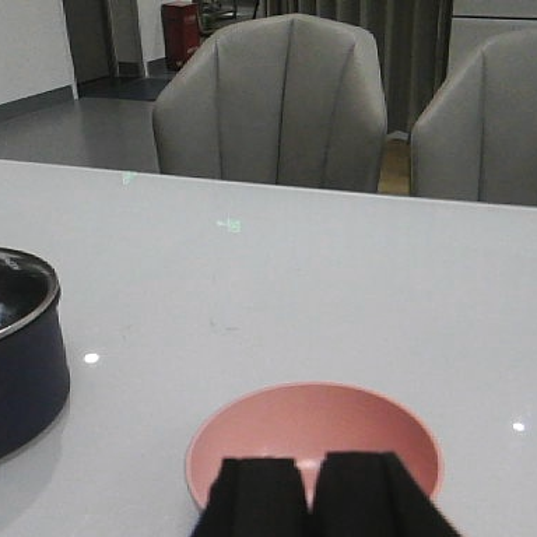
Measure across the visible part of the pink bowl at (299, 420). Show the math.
Physical size: about 13.8 cm
Edge pixels: (189, 448), (432, 436)
Size in pixels = sqrt((432 - 189)^2 + (448 - 436)^2) = 243 px
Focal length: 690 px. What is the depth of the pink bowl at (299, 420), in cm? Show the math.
Distance from the camera = focal length * physical size / size in pixels = 690 * 13.8 / 243 = 39.2 cm
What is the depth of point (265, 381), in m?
0.53
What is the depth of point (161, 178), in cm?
99.2
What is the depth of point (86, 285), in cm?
68.4
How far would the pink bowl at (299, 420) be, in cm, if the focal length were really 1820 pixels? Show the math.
Distance from the camera = focal length * physical size / size in pixels = 1820 * 13.8 / 243 = 103.4 cm
